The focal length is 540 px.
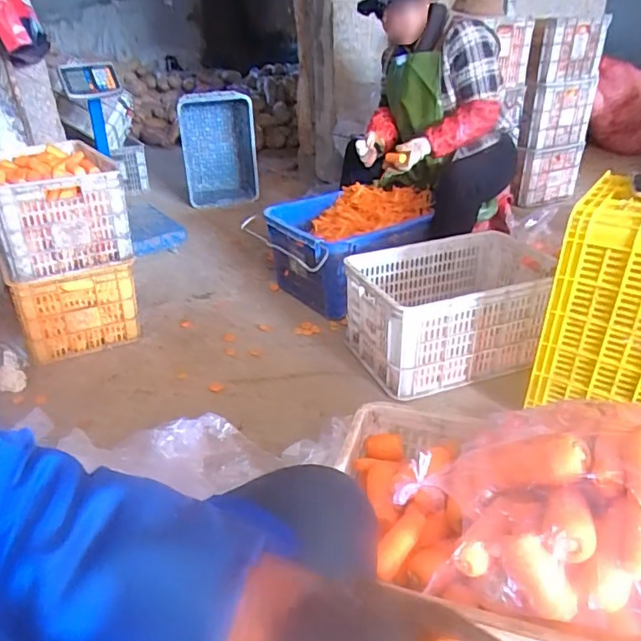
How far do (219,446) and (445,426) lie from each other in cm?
41.3

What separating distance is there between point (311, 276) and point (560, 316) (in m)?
0.725

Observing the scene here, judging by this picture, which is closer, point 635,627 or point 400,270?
point 635,627

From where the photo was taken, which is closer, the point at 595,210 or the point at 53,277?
the point at 595,210

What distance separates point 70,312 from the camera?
59.82 inches

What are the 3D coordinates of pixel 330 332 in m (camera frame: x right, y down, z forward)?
(0.029, 0.037, 1.688)

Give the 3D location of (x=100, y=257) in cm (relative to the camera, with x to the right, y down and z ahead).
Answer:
(-62.8, -17.9, 149.1)

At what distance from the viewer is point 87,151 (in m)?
1.650

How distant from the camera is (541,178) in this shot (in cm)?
254.8

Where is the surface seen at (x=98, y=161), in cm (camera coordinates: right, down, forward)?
(-67.2, -48.1, 158.4)

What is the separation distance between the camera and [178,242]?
7.058ft

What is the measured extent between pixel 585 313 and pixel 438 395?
0.422 metres

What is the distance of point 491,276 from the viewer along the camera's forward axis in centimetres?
165.4

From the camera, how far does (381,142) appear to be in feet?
5.775

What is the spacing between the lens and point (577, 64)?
2302mm

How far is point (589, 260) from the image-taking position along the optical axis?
1.089 metres

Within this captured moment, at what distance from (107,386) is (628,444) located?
127.1 centimetres

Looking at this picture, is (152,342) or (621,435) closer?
(621,435)

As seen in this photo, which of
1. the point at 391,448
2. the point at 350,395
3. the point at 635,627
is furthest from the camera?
the point at 350,395

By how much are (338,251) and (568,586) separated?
3.568 ft

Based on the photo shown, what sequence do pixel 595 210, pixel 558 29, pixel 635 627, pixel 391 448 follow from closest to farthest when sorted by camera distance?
pixel 635 627 → pixel 391 448 → pixel 595 210 → pixel 558 29

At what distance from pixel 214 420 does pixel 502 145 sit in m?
1.360

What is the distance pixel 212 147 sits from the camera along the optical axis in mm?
2666
